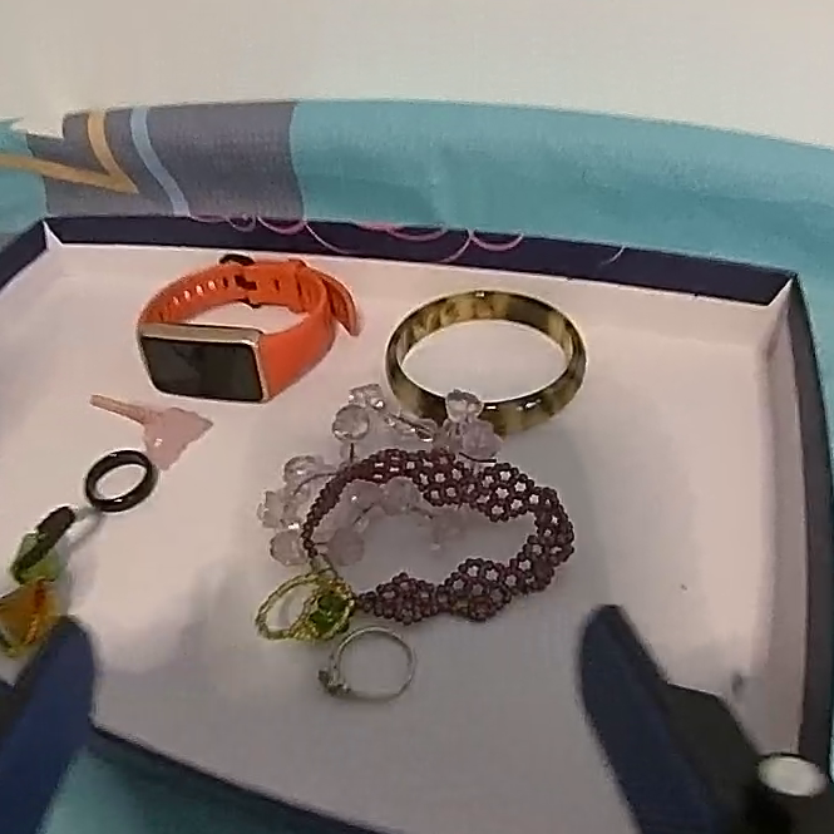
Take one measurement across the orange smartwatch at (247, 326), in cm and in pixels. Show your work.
Real size ~ 7.0 cm
Endpoints: (149, 376), (338, 282)
Size in the image = sqrt((338 - 149)**2 + (376 - 282)**2) = 211 px
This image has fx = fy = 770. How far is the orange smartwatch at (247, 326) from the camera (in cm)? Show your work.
Depth = focal length * real size / size in the image = 770 * 7.0 / 211 = 25.5 cm
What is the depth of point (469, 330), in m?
0.251
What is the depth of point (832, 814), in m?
0.060
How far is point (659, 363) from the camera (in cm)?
22.6
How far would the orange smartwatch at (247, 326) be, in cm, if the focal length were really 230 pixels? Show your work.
Depth = focal length * real size / size in the image = 230 * 7.0 / 211 = 7.6 cm
